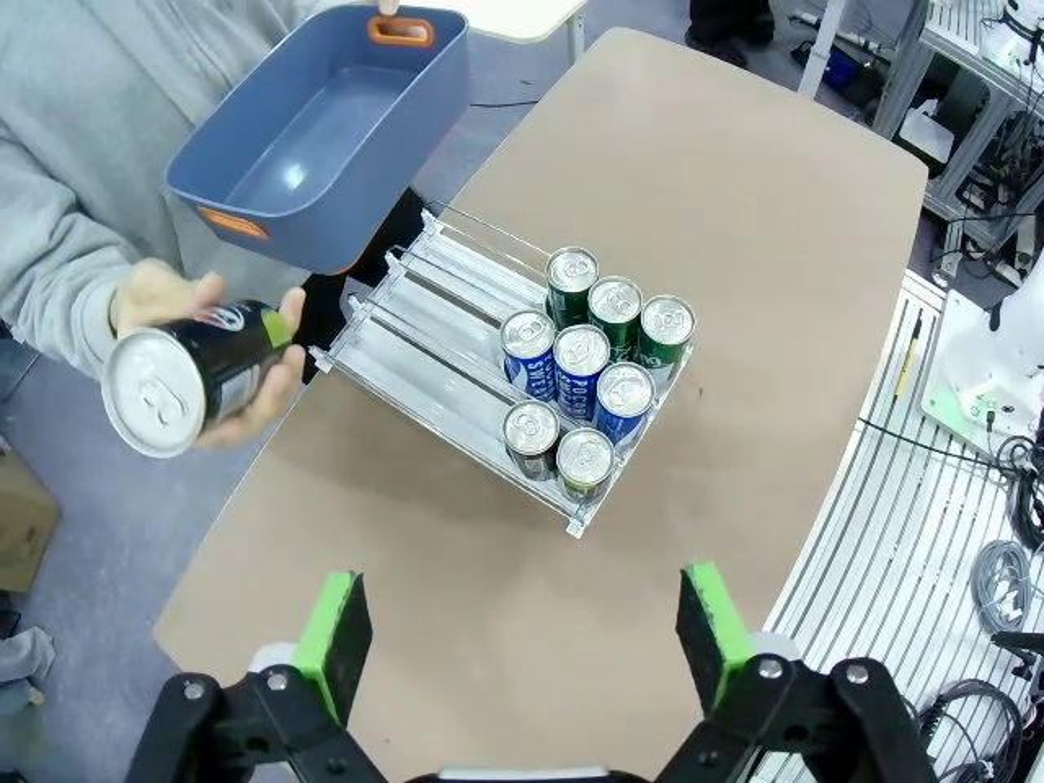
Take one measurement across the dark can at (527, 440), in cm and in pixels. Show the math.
Actual size ≈ 4.6 cm
Opposite edges: (504, 440), (557, 440)
Apparent size = 557 - 504 = 53 px
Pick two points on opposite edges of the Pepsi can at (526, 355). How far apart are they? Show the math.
Actual size ≈ 4.3 cm
Opposite edges: (505, 356), (552, 355)
Apparent size = sqrt((552 - 505)^2 + (356 - 355)^2) = 47 px
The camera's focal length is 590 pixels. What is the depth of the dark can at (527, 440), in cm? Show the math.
Distance = focal length * actual size / apparent size = 590 * 4.6 / 53 = 51.2 cm
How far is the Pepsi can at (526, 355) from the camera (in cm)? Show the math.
Distance = focal length * actual size / apparent size = 590 * 4.3 / 47 = 54.0 cm
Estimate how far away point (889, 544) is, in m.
0.686
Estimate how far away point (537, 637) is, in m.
0.576
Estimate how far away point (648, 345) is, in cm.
54.1
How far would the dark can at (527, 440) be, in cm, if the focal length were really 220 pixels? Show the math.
Distance = focal length * actual size / apparent size = 220 * 4.6 / 53 = 19.1 cm
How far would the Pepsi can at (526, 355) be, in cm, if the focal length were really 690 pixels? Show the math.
Distance = focal length * actual size / apparent size = 690 * 4.3 / 47 = 63.1 cm
